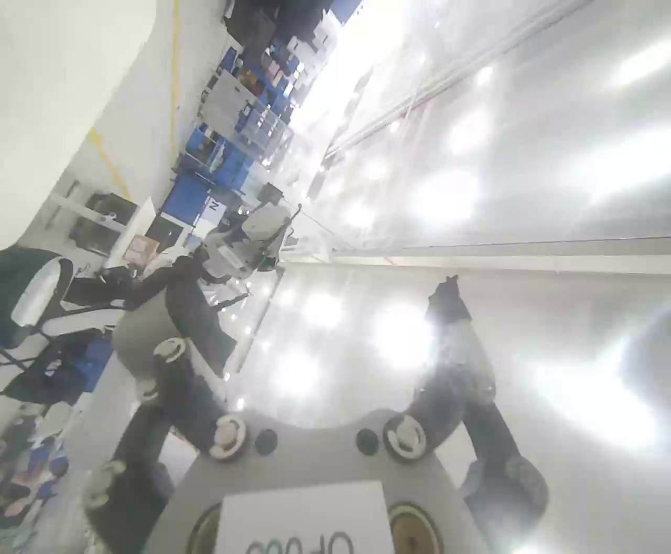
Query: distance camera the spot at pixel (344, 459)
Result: 2.4in
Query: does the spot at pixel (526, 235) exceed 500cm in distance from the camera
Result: no
